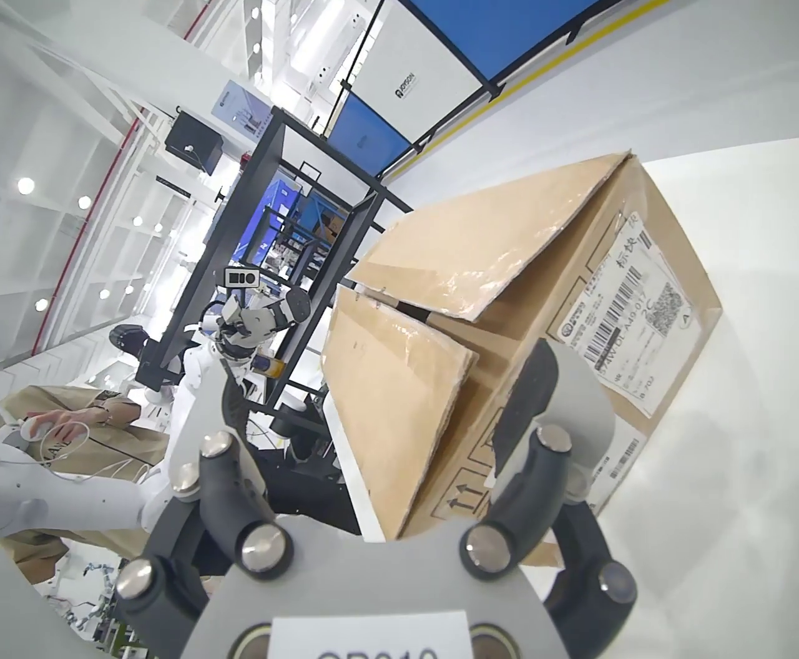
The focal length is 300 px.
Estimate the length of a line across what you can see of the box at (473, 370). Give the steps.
True size ≈ 31.1 cm
Opposite edges: (339, 411), (717, 298)
Size in pixels = √((717 − 339)² + (411 − 298)²) = 395 px
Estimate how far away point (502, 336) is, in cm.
16.6
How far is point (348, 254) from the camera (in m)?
0.895
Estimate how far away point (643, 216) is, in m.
0.153
